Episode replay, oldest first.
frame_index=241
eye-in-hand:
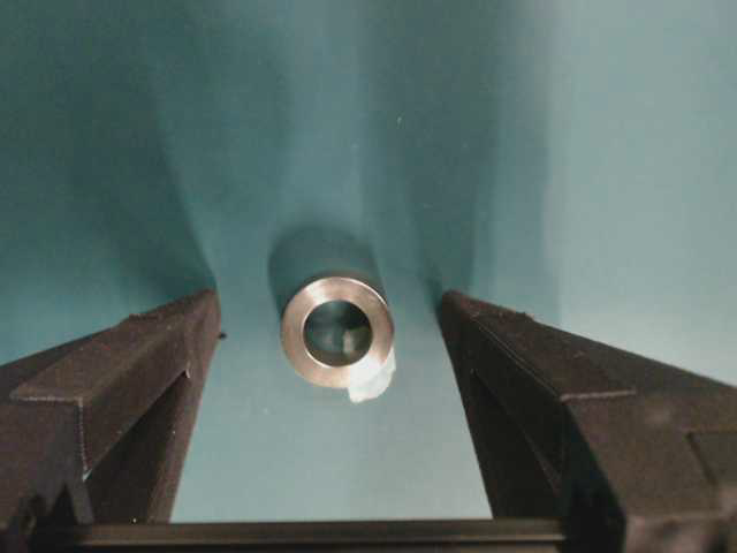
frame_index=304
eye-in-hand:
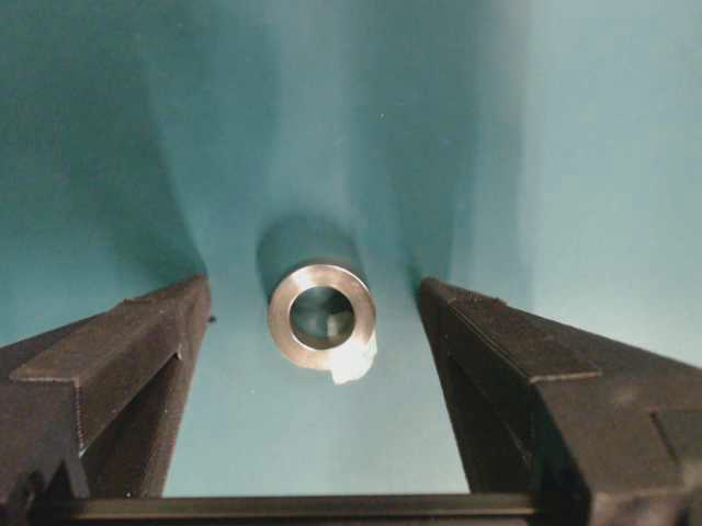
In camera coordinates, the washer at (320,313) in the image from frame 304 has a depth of 17.5 cm.
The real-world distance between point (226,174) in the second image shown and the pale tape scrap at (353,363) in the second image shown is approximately 5.7 cm.
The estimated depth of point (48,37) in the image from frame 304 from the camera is 15.9 cm.
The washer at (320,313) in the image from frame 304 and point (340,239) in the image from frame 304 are 2.0 cm apart.
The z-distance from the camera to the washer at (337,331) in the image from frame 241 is 17.4 cm.
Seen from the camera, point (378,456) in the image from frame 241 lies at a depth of 18.1 cm.
